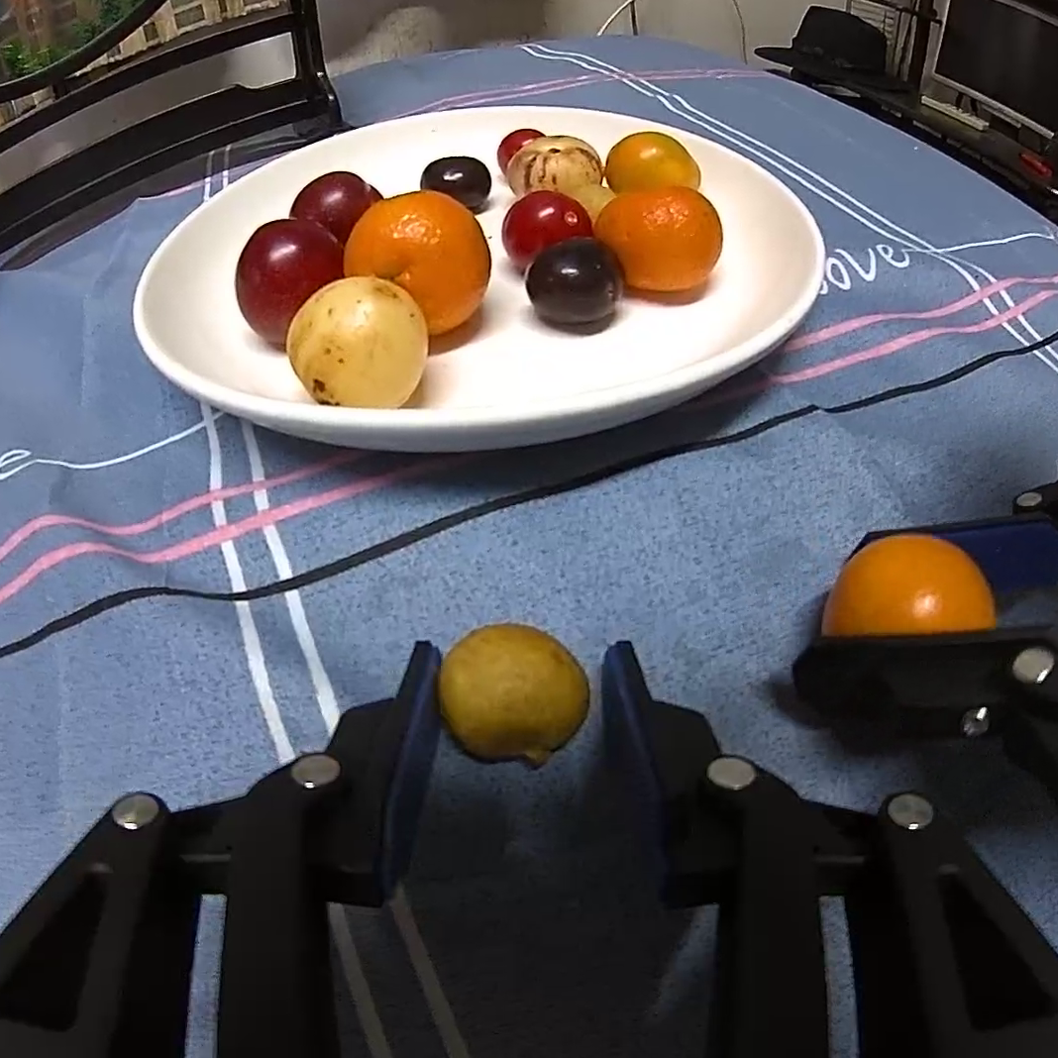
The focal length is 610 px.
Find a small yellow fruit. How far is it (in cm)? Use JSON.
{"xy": [513, 703], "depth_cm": 10.4}
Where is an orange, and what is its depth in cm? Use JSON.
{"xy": [907, 587], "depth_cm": 9.8}
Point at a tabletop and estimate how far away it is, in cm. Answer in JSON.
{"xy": [26, 627], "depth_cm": 13.0}
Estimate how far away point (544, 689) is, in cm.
10.5
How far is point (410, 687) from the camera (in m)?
0.10
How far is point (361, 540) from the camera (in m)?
0.15
